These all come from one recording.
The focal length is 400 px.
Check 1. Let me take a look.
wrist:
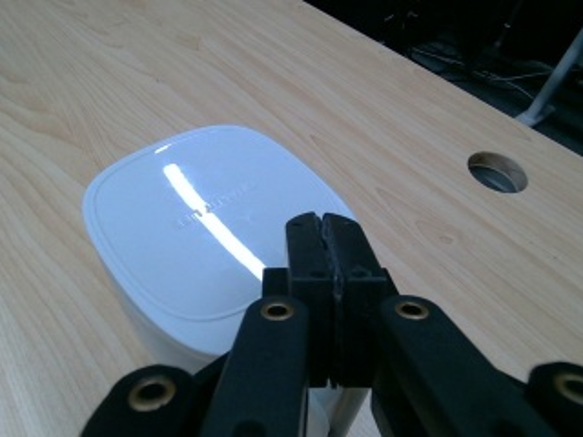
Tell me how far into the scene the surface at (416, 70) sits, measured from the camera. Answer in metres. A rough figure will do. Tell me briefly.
0.43 metres from the camera.
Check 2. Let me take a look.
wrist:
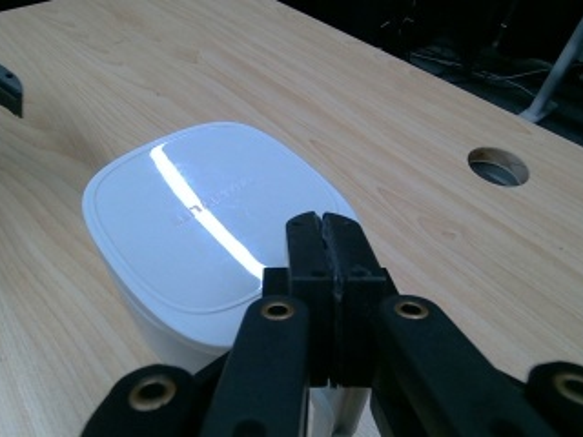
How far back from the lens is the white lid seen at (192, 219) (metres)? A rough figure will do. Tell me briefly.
0.13 metres.
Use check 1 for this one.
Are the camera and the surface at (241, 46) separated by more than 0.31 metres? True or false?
true
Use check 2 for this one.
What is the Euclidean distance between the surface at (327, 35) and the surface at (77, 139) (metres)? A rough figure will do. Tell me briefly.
Best guess: 0.31 metres.
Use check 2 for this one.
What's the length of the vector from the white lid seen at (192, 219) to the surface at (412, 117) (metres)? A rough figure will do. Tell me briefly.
About 0.30 metres apart.
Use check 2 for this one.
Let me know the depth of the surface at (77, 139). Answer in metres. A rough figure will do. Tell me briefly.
Its depth is about 0.33 metres.
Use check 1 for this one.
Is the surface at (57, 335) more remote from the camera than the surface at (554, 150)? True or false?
false
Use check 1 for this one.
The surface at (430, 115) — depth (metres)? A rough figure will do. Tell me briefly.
Somewhere near 0.38 metres.
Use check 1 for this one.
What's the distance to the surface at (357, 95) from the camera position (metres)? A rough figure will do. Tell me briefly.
0.39 metres from the camera.
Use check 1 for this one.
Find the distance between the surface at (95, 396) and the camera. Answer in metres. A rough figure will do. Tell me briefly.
The camera is 0.19 metres from the surface at (95, 396).
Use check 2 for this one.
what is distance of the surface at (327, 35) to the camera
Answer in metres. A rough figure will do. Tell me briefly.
0.48 metres from the camera.
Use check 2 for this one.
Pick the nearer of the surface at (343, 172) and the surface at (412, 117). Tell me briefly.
The surface at (343, 172) is closer to the camera.
